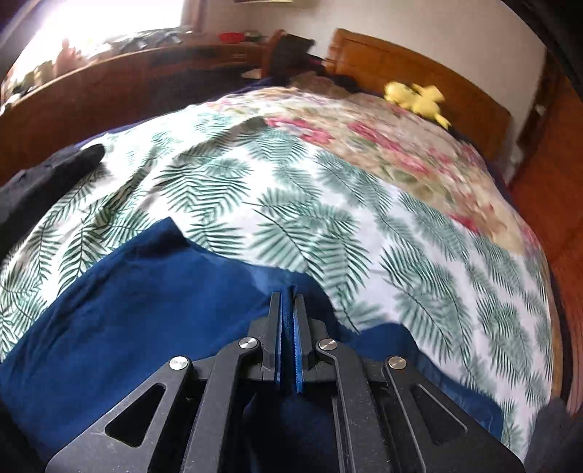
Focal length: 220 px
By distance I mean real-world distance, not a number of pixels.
How far is it from the spot at (257, 58) over to the spot at (378, 226)?

167.8 centimetres

Can you tell if the spot at (257, 58) is more than 300 centimetres away from the camera? Yes or no?

no

how far is it the spot at (142, 140) to the spot at (172, 223)

33.9 centimetres

What's the depth of the spot at (378, 226) in this frame?

34.8 centimetres

Which is at less depth: the spot at (172, 223) or the spot at (206, 228)?

the spot at (172, 223)

Which is the more faraway one, the spot at (398, 74) or the spot at (142, 140)?

the spot at (398, 74)

Let me know the depth of the spot at (221, 313).

18.0 centimetres

